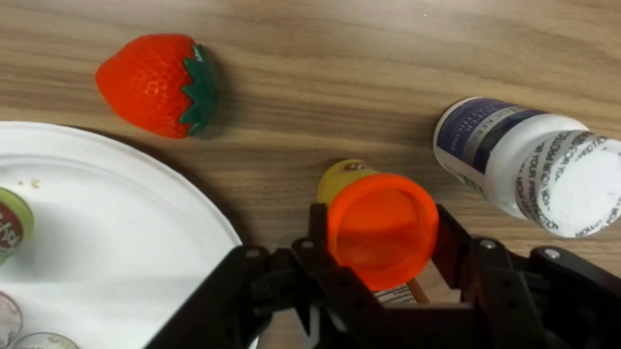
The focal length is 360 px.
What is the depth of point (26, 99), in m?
0.175
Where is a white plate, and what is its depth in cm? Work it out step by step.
Location: (132, 238)
Opposite edges: (32, 235), (236, 235)
Apparent size = 236 - 32 = 204 px
Actual size ≈ 11.6 cm
Distance = focal length * actual size / apparent size = 360 * 11.6 / 204 = 20.5 cm
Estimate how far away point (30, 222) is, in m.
0.193
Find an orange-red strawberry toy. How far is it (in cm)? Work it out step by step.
Location: (154, 79)
Opposite edges: (122, 117), (206, 55)
Apparent size = sqrt((206 - 122)^2 + (117 - 55)^2) = 104 px
Actual size ≈ 4.4 cm
Distance = focal length * actual size / apparent size = 360 * 4.4 / 104 = 15.2 cm
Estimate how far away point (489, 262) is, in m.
0.113
